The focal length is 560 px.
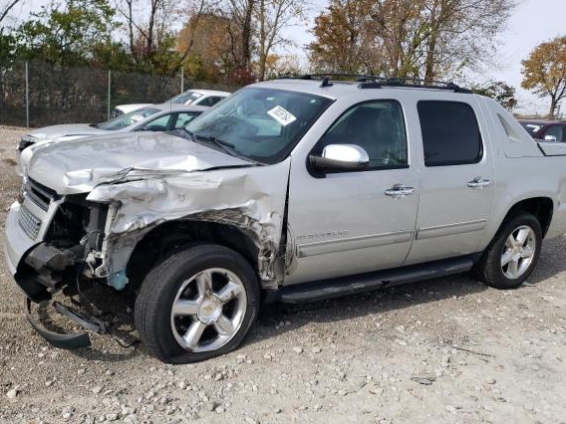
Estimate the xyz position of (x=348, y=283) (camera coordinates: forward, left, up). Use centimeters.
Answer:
(440, -51, -56)

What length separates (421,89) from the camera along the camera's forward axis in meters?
4.83

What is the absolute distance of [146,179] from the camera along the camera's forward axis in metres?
3.36

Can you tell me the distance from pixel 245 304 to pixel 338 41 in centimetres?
2542

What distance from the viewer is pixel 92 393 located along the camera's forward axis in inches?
128

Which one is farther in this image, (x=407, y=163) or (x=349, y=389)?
(x=407, y=163)

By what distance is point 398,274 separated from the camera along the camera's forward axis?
186 inches

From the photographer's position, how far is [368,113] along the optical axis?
172 inches

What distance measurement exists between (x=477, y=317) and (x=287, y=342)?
6.22ft

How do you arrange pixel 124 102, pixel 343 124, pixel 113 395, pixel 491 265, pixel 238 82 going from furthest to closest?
1. pixel 238 82
2. pixel 124 102
3. pixel 491 265
4. pixel 343 124
5. pixel 113 395

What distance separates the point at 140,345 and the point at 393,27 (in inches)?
897

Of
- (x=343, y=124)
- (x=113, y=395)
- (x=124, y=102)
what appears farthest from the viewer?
(x=124, y=102)

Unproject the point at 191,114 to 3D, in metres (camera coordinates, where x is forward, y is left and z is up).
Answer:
(9.71, 1.58, 1.68)

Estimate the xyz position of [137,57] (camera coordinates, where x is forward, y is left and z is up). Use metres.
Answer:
(24.43, 6.35, 6.74)

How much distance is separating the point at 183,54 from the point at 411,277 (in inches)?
960

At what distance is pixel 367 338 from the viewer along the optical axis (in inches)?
170

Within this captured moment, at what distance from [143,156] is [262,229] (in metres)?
0.91

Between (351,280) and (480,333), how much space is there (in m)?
1.19

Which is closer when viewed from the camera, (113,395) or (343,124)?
(113,395)

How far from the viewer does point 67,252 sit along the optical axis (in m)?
3.23

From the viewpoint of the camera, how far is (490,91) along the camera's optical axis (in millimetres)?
28066

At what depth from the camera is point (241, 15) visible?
2813cm

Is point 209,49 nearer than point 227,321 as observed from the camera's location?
No
